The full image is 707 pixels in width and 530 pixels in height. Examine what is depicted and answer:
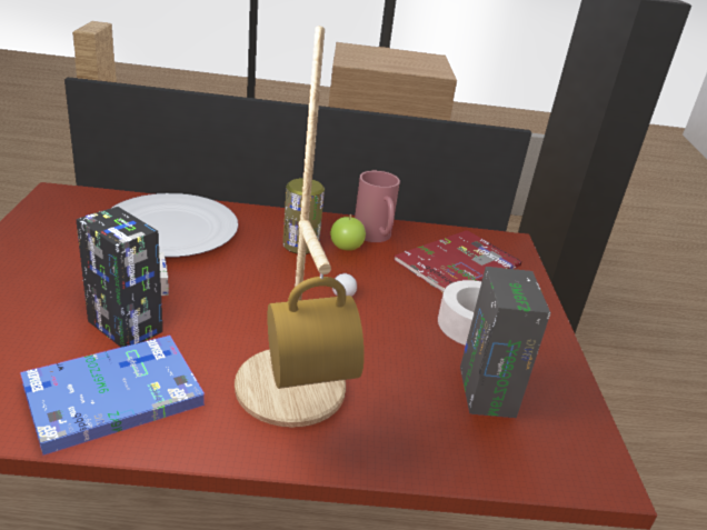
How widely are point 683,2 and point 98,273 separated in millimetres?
1886

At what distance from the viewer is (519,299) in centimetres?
80.2

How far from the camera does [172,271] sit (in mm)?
1083

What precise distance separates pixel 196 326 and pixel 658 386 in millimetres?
2091

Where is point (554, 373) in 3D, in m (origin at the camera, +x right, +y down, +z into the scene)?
(0.294, 0.160, 0.964)

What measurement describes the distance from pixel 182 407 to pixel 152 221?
19.64 inches

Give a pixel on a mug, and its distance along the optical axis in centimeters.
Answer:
(315,337), 67.6 centimeters

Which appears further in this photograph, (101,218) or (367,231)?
(367,231)

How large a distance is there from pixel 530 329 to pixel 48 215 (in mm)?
882

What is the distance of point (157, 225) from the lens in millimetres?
1201

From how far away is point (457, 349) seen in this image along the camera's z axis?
98.9cm

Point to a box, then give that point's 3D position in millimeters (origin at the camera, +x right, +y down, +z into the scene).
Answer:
(503, 341), at (184, 94, 808)

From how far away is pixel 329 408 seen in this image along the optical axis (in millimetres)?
830

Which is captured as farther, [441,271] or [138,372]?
[441,271]

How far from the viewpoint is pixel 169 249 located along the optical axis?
3.679 feet

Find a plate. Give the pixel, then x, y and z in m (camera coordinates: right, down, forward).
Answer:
(183, 221), at (-0.315, -0.081, 1.223)

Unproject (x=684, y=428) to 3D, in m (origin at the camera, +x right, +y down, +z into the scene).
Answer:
(1.156, 0.571, 2.301)

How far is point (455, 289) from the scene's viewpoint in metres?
1.043

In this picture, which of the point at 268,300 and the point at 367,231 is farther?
the point at 367,231

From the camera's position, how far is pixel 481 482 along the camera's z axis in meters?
0.773

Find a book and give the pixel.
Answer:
(109, 392)
